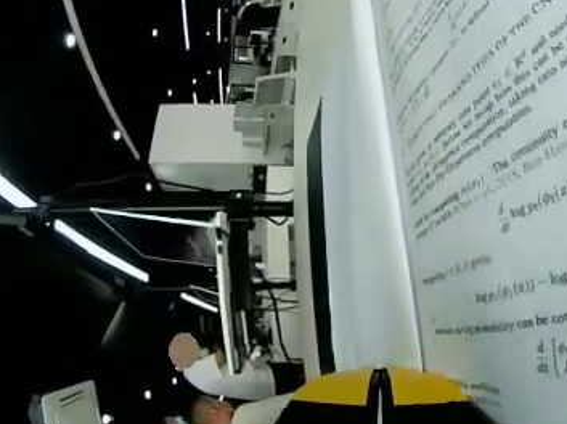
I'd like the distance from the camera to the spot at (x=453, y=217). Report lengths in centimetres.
approximately 8.3 centimetres

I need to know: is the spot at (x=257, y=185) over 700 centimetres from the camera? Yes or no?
no

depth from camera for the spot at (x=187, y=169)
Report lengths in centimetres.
approximately 445.8 centimetres

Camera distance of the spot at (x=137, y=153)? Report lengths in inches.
approximately 172.4 inches

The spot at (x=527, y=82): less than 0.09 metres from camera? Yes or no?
yes

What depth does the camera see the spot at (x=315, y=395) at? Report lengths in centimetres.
approximately 8.8 centimetres

